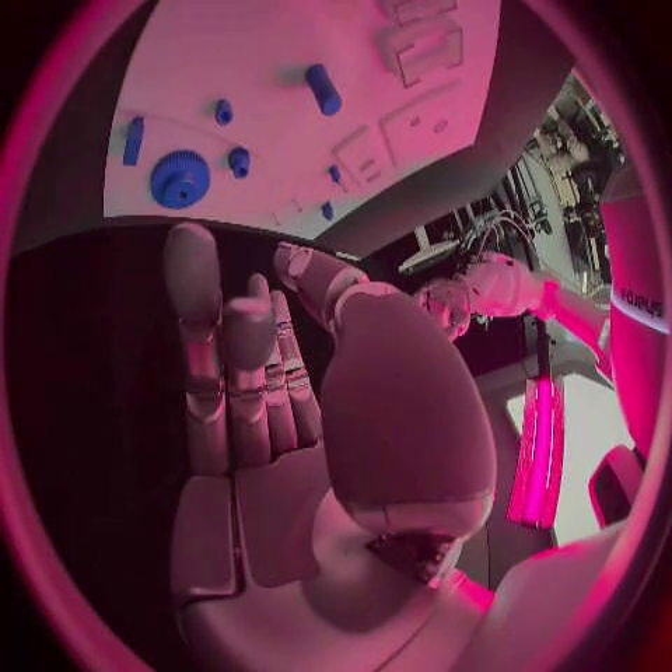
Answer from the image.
Give the depth of the surface at [238, 186] relative to the camera. (Unit: millimeters)
183 millimeters

What's the z-distance of the surface at [275, 130] from the camera, in millimeters?
134 millimeters

Answer this for the image: the surface at [445, 181] closer to the camera than the surface at [219, 142]? (yes/no)
no

